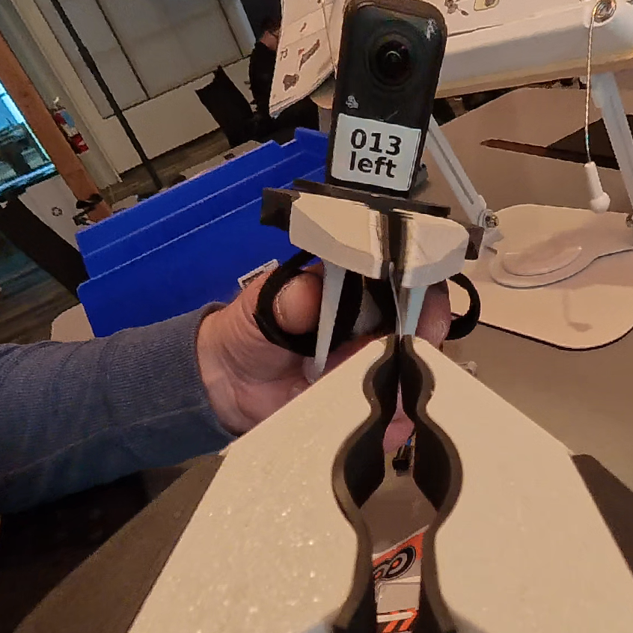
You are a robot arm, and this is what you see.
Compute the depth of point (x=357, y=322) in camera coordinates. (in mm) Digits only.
232

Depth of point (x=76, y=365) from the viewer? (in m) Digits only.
0.390

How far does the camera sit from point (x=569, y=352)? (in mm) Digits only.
368

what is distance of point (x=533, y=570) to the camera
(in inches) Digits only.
2.7

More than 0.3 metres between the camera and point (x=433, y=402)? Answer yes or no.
No.

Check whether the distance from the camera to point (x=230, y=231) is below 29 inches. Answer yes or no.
Yes.

